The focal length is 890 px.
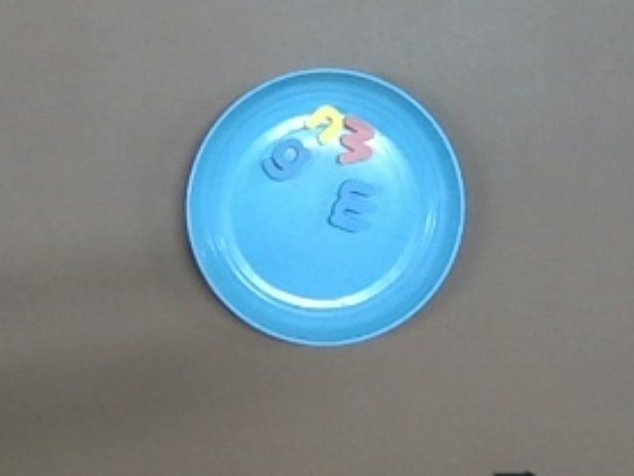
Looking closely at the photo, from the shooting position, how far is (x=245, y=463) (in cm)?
67.0

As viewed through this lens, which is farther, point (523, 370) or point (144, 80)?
point (523, 370)

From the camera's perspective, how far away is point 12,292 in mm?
643

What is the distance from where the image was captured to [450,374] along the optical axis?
671 millimetres

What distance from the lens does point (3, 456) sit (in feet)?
2.160

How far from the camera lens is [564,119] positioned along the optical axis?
65.2 centimetres

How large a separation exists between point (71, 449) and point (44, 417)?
3.1 centimetres

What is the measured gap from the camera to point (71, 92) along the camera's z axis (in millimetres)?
627

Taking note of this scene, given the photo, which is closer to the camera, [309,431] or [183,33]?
[183,33]

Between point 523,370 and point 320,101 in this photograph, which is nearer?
point 320,101

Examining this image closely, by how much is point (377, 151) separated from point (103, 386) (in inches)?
10.43

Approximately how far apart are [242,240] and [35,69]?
0.194 m

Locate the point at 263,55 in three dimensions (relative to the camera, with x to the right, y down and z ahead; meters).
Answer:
(-0.039, -0.133, 0.633)

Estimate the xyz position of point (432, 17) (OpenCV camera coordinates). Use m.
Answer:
(0.084, -0.162, 0.637)

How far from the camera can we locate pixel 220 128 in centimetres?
61.4

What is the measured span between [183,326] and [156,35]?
214mm

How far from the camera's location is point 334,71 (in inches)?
24.14

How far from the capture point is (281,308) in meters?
0.645

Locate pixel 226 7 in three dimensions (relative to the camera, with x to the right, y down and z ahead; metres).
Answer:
(-0.065, -0.167, 0.627)

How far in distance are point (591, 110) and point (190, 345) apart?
34.3cm

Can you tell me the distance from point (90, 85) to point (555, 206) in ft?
1.157
